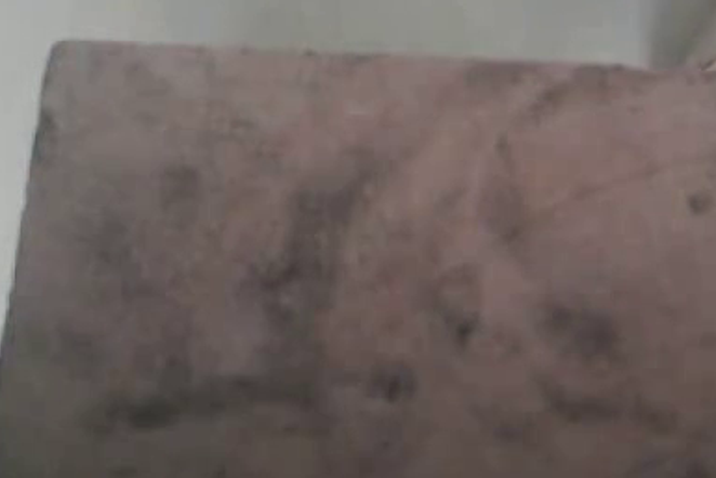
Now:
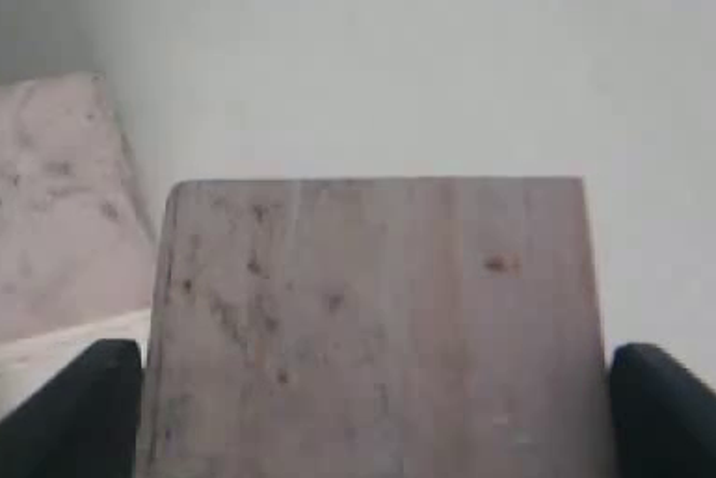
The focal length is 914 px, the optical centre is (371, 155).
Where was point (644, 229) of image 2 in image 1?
out of view
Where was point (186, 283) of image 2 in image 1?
moved
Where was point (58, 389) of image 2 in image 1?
on the gripper
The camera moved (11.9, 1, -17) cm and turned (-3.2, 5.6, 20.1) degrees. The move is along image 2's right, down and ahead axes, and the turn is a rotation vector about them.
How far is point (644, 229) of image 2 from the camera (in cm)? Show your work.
Match in image 1: out of view, so can't triangulate
Estimated depth ≈ 37.5 cm
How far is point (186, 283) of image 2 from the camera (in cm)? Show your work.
Match in image 1: it moved, so can't triangulate
Estimated depth ≈ 12.1 cm
